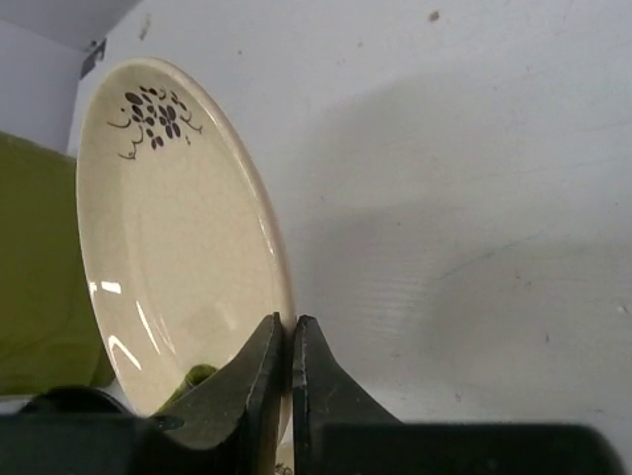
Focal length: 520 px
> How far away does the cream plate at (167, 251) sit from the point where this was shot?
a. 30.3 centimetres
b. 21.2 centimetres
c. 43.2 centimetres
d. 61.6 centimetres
b
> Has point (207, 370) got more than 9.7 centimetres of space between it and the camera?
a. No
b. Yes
b
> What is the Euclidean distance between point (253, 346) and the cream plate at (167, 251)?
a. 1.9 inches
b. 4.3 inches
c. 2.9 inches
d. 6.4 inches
b
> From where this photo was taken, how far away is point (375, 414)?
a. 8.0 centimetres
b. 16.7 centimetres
a
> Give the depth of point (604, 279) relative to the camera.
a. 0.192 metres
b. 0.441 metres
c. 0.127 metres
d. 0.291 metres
a
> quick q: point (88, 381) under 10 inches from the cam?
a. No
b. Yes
a
